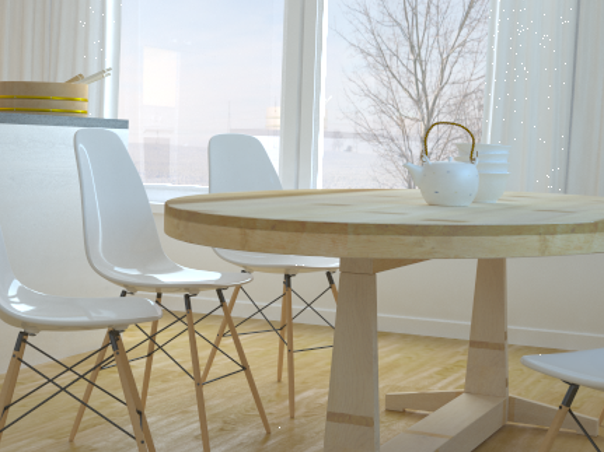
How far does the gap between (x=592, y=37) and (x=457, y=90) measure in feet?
2.24

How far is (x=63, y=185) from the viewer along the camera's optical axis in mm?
4763

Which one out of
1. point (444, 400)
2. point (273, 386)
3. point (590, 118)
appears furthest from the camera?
point (590, 118)

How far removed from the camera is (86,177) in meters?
3.55

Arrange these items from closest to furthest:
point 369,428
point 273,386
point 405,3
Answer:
1. point 369,428
2. point 273,386
3. point 405,3

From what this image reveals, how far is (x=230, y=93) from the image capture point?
624cm

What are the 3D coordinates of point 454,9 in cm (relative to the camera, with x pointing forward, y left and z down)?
(579, -70, -101)

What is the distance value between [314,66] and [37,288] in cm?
202

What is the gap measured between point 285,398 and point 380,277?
5.65ft

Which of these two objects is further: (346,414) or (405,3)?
(405,3)

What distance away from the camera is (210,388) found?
437 centimetres

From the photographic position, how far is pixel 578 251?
8.56ft

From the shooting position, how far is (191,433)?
3.69 meters

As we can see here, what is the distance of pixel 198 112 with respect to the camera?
631cm

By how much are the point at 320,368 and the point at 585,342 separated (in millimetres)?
1356

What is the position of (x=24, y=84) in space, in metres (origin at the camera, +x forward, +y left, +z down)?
(4.88, 1.11, -0.56)

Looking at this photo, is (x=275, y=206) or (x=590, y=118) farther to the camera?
(x=590, y=118)

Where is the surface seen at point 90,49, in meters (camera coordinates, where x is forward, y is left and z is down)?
(6.32, 1.09, -0.91)

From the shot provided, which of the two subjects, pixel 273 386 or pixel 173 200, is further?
pixel 273 386

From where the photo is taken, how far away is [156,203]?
20.6 ft

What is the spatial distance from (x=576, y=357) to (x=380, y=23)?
365cm

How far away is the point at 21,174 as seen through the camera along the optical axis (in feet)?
14.8

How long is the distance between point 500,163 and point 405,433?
30.4 inches
